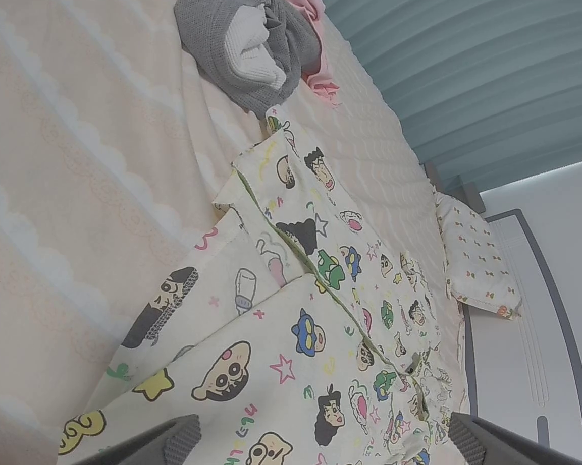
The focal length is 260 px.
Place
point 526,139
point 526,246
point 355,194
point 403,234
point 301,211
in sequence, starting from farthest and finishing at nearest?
point 526,139 > point 526,246 > point 403,234 > point 355,194 > point 301,211

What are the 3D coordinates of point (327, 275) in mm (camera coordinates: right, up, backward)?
(40, -47, -286)

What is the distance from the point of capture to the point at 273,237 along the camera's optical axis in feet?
0.82

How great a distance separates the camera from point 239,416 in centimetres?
15.0

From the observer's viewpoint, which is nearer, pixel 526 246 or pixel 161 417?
pixel 161 417

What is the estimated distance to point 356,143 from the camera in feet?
1.81

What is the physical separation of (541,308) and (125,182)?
131.9 centimetres

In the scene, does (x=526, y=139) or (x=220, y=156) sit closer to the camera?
(x=220, y=156)

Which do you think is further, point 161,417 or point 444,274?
point 444,274

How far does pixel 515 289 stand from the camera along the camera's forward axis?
0.84 meters

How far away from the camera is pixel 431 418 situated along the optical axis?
340 millimetres

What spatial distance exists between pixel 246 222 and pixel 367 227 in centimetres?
23.2

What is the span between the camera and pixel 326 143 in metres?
0.42

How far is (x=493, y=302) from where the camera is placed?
2.707 feet

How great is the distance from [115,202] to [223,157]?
0.11m

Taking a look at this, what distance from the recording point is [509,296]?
32.31 inches

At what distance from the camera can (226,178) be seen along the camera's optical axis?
232mm

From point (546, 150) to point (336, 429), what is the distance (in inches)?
75.97

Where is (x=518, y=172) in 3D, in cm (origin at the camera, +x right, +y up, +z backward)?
(142.8, 47.0, -133.8)

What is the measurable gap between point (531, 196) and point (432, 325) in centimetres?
140.6

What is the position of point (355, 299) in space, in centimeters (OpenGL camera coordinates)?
(7.6, -7.9, -29.7)

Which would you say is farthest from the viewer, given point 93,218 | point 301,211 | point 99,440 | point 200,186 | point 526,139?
point 526,139

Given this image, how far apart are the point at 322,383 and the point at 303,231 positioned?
0.15 metres
